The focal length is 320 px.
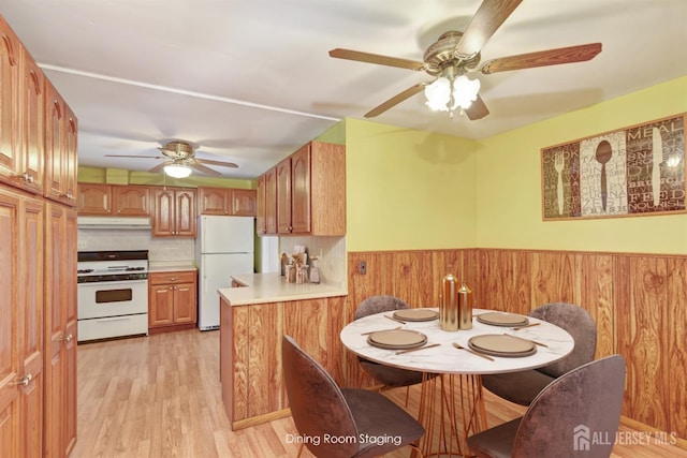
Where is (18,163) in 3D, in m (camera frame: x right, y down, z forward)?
(-1.23, -0.25, 1.22)

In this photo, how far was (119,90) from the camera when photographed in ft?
7.31

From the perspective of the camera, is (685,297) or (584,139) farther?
(584,139)

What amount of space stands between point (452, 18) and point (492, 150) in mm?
2083

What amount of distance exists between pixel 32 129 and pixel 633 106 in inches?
139

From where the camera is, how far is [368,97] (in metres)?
2.37

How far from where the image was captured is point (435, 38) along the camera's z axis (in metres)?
1.66

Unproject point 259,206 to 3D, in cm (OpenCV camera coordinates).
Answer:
(-108, -29, 411)

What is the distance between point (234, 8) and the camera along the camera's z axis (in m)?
1.45

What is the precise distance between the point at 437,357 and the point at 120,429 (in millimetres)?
2325

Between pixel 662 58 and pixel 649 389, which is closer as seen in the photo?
pixel 662 58

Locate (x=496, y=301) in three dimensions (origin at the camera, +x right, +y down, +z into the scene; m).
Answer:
(1.53, 0.73, 3.22)

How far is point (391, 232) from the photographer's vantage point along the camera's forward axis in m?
2.98

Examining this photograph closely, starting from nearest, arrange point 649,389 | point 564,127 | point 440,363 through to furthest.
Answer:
point 440,363
point 649,389
point 564,127

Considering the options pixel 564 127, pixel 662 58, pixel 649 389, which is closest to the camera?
pixel 662 58

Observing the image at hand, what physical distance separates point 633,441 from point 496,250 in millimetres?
1684

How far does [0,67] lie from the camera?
42.8 inches

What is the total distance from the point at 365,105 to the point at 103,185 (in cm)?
404

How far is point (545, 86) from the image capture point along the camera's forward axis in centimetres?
220

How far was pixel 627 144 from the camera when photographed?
2.31 metres

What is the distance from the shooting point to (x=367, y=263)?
2.84m

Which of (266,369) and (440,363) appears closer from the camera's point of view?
(440,363)

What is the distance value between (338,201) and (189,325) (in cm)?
347
